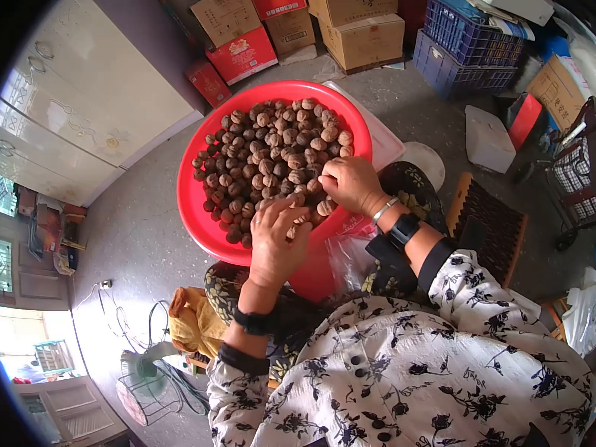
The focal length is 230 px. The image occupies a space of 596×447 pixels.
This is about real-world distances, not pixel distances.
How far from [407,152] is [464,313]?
65.2cm

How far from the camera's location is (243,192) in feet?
1.897

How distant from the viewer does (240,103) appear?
1.941ft

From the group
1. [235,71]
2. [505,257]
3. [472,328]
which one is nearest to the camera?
[472,328]

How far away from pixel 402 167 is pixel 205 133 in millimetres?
525

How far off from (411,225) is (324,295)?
281 mm

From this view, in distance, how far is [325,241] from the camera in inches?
21.08

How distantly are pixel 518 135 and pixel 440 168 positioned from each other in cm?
56.0

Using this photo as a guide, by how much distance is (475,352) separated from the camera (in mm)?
160

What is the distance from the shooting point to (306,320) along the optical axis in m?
0.455

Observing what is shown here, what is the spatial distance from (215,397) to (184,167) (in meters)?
0.541

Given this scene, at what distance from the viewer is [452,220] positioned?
520mm

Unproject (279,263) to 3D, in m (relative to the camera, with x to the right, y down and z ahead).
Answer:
(-0.028, 0.059, 0.340)

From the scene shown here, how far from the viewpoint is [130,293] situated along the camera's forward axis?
118.4 centimetres

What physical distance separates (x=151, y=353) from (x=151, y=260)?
0.562 meters

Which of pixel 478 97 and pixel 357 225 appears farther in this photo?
pixel 478 97

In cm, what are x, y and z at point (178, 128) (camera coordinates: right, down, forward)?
(-79.1, -60.8, 125.5)

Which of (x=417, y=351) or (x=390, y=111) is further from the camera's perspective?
(x=390, y=111)

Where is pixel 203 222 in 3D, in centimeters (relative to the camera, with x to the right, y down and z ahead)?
(-23.2, -0.4, 53.2)

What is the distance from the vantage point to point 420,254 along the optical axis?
0.324 meters

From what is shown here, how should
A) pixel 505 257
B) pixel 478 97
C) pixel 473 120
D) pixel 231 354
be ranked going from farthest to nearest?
pixel 478 97 → pixel 473 120 → pixel 505 257 → pixel 231 354

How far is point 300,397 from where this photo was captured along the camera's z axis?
8.93 inches

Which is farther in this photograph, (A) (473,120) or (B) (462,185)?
(A) (473,120)
